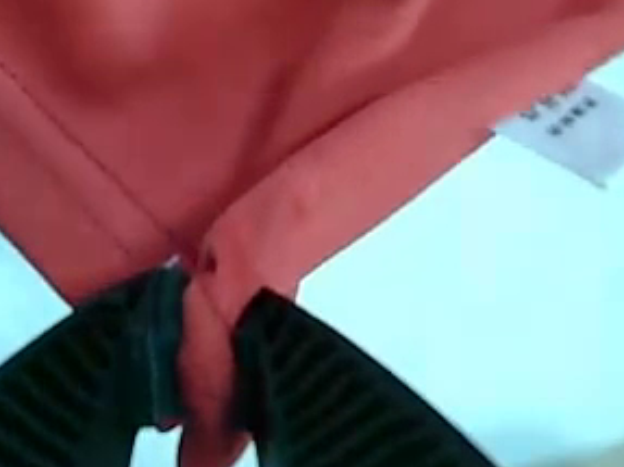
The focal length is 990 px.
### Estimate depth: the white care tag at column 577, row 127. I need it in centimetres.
17.9 cm

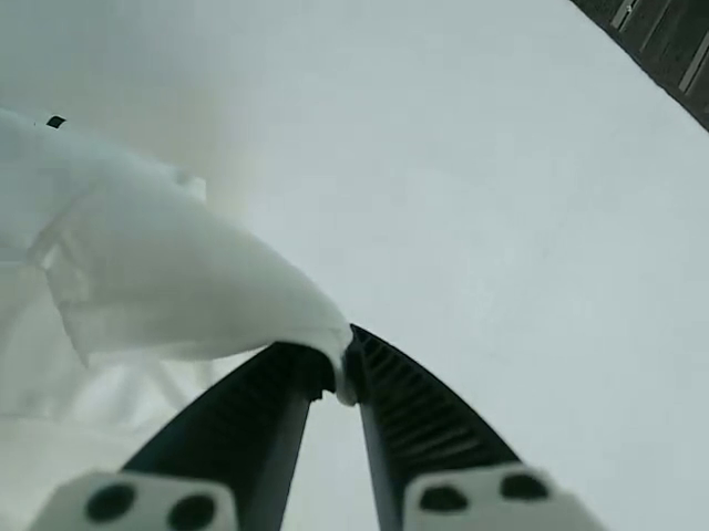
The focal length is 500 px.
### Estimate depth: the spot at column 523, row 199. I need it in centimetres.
27.8 cm

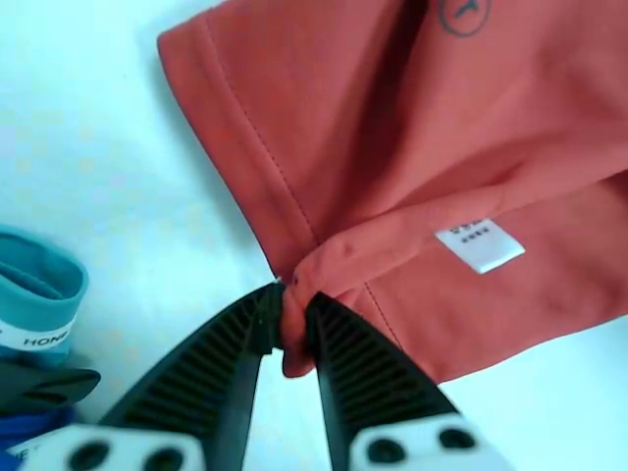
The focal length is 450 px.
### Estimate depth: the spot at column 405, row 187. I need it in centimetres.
14.9 cm

